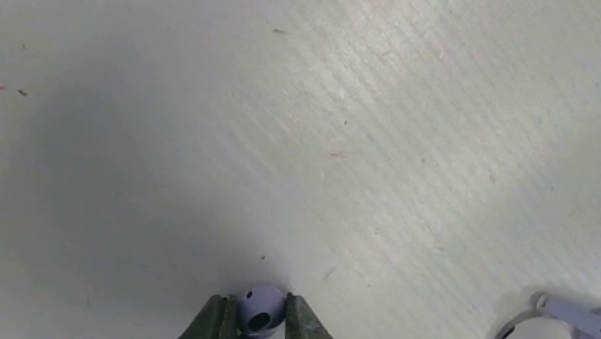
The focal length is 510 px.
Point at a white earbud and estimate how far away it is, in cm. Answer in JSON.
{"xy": [542, 338], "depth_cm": 15.2}
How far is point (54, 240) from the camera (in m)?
0.145
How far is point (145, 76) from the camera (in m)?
0.131
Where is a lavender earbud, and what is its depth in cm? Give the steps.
Pixel: (261, 308)
Edge pixels: (261, 284), (261, 335)
Apparent size = 335 − 284 = 51 px
True size ≈ 1.5 cm
Depth = focal length × true size / apparent size = 510 × 1.5 / 51 = 15.0 cm
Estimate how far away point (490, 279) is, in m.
0.155
